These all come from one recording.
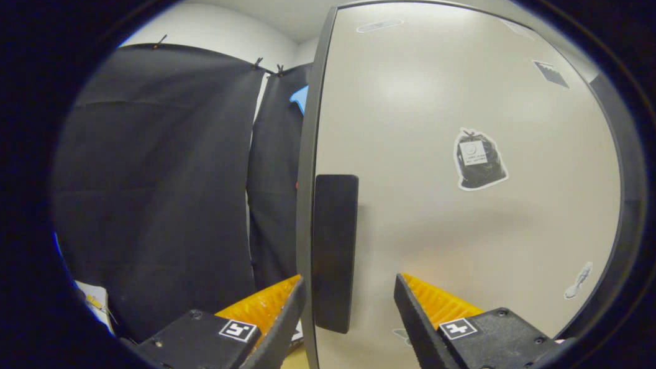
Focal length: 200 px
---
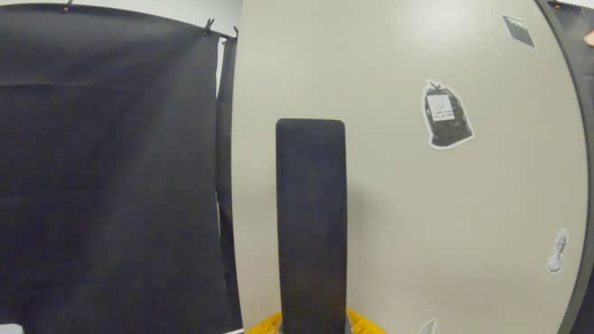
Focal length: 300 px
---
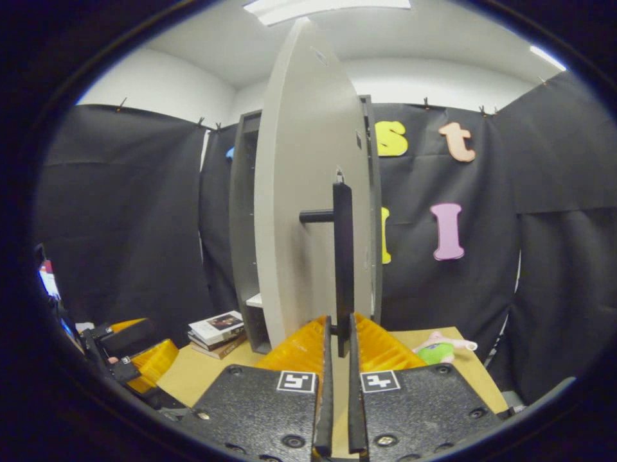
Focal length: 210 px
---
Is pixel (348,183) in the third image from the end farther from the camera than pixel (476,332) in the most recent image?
No
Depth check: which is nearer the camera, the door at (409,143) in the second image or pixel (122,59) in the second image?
The door at (409,143) in the second image
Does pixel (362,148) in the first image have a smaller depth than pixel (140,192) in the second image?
Yes
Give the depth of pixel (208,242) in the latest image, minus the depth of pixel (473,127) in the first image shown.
36.6 inches
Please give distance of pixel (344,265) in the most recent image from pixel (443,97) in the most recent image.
52.2 inches
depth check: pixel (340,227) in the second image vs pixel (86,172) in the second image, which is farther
Pixel (86,172) in the second image
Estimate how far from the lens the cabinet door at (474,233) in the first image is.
4.6 inches
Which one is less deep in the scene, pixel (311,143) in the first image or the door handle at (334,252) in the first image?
The door handle at (334,252) in the first image
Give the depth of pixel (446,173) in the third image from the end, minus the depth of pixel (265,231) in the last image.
0.9 inches
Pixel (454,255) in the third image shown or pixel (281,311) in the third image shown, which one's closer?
Pixel (281,311) in the third image shown
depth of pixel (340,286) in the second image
4.3 inches
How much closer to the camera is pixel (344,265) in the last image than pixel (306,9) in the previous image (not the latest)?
2.1 inches
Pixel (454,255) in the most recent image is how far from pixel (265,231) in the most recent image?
34.6 inches
